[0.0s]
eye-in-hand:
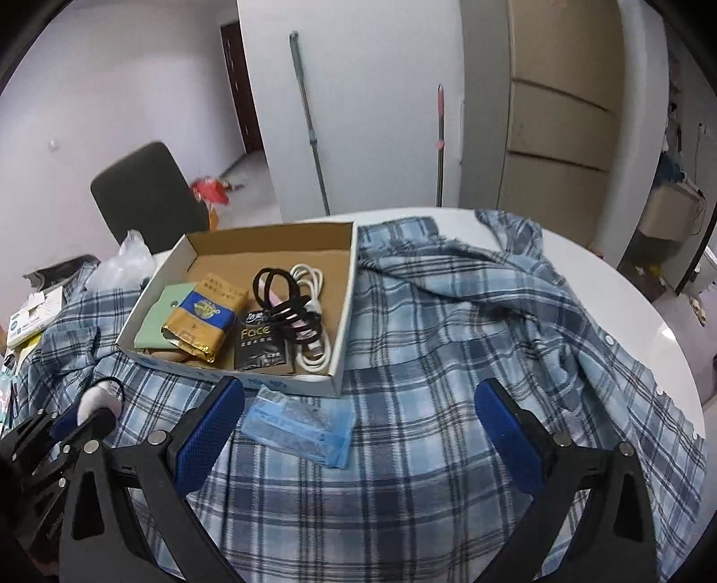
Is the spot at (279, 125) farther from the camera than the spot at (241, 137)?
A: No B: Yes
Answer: A
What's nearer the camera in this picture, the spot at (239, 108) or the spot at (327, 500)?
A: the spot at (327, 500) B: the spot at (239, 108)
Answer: A
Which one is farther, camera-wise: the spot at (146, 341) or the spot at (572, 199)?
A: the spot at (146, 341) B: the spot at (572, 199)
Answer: B
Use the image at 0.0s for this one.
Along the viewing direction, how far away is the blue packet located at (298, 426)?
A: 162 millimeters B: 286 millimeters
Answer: A
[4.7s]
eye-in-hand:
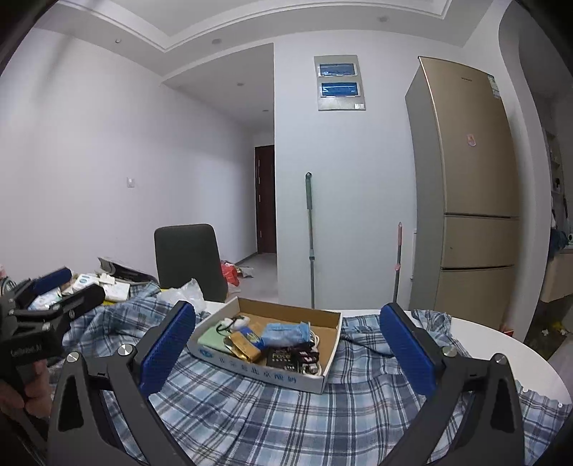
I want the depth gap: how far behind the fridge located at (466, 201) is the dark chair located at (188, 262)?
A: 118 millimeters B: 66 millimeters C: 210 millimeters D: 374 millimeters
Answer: D
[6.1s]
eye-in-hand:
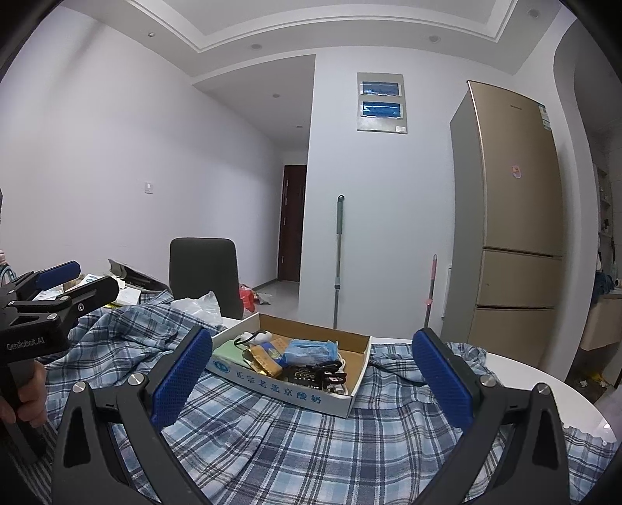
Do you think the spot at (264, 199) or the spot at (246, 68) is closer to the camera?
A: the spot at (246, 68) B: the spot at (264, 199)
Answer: A
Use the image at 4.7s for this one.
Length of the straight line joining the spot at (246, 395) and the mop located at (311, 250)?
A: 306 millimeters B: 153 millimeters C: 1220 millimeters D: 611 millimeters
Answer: C
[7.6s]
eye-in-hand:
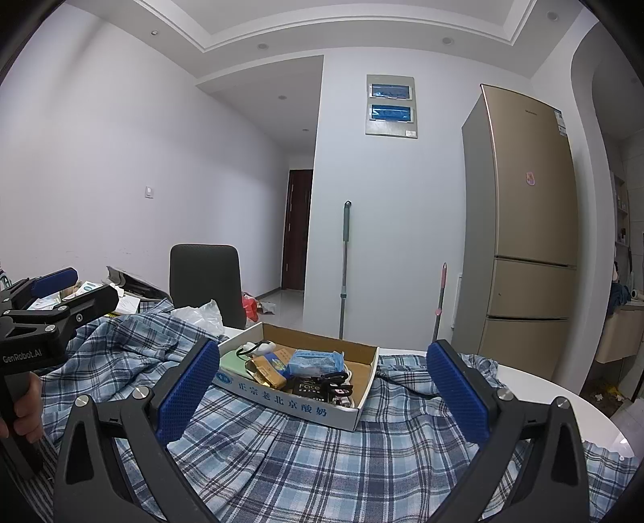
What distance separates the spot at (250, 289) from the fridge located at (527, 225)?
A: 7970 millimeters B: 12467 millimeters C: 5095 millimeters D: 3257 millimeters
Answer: D
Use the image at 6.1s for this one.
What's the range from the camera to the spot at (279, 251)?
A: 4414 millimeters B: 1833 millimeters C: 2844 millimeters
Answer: A
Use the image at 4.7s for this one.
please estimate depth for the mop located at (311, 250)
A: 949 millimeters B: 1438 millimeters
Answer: B
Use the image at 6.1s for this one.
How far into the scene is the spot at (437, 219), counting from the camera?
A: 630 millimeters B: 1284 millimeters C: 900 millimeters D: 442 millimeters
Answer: B
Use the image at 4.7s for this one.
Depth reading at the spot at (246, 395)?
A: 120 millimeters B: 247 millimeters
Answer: B
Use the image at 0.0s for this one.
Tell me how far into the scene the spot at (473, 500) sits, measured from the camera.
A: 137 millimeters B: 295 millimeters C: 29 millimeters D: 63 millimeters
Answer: A
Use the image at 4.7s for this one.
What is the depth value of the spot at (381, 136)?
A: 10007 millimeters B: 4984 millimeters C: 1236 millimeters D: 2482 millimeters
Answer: C
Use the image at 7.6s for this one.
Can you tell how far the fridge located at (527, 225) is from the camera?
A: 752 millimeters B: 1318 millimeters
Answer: A
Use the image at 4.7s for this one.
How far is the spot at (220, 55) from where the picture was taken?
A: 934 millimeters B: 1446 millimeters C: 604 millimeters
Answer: B
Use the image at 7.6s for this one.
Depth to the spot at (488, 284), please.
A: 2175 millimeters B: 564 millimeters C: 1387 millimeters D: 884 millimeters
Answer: D
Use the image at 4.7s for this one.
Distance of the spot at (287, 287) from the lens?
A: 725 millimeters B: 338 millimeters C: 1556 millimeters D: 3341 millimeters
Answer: C
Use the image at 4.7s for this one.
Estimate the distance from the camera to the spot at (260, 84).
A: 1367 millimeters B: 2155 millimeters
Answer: B
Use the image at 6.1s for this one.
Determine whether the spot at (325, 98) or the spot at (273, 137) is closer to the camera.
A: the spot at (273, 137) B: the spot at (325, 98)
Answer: B
